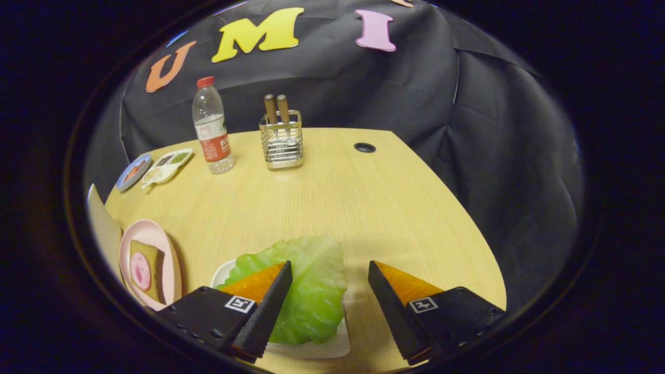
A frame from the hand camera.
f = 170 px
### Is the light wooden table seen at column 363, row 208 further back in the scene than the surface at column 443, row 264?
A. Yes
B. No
A

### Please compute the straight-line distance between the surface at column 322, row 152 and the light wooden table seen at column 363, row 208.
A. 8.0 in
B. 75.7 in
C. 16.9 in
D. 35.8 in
A

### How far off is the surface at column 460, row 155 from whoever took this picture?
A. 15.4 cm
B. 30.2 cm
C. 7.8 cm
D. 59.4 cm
D

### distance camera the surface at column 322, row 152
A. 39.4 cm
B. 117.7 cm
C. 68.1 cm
A

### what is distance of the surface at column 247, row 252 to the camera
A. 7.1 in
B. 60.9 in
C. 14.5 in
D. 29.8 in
A

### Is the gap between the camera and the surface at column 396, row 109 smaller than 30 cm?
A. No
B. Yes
A

